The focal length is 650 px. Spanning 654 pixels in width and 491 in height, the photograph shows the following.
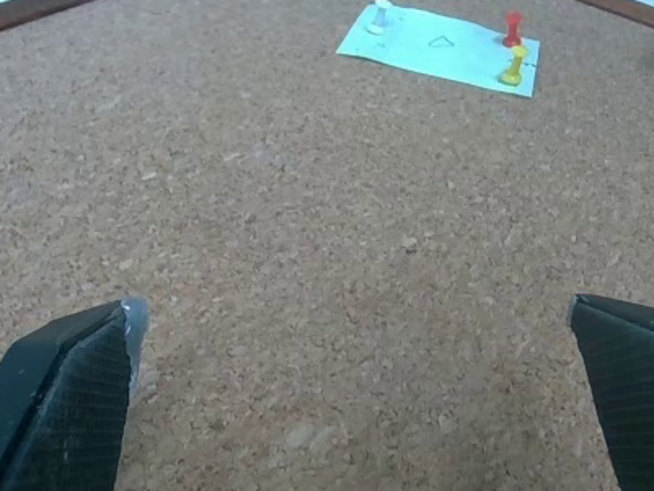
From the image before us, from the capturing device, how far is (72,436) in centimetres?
7.4

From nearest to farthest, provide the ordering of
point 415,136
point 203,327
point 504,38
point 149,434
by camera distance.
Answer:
point 149,434 → point 203,327 → point 415,136 → point 504,38

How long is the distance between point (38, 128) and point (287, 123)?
78 millimetres

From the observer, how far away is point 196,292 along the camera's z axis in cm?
15.5

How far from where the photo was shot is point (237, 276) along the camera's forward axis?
16.0 cm

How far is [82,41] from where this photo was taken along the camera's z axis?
0.781 ft

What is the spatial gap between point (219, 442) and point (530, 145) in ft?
0.47

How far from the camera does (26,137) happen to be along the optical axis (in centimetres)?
19.3

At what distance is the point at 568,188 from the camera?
0.20 m

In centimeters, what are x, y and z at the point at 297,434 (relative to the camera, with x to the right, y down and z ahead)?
(-0.6, 3.9, 13.0)

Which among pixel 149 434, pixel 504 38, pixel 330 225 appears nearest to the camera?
pixel 149 434

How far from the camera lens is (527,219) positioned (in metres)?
0.19

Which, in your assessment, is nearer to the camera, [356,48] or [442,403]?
[442,403]

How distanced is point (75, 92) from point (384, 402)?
0.15m

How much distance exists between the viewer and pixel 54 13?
253 millimetres

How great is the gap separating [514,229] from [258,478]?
10.2 centimetres

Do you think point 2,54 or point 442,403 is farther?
point 2,54

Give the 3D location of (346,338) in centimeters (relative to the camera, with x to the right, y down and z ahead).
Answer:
(0.4, 2.2, 14.9)

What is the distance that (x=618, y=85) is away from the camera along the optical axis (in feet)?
0.82

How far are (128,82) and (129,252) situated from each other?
0.275 ft

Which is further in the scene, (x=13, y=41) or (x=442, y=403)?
(x=13, y=41)

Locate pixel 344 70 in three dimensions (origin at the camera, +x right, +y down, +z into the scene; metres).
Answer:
(0.007, -0.064, 0.239)

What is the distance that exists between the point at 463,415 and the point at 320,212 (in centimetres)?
6.9
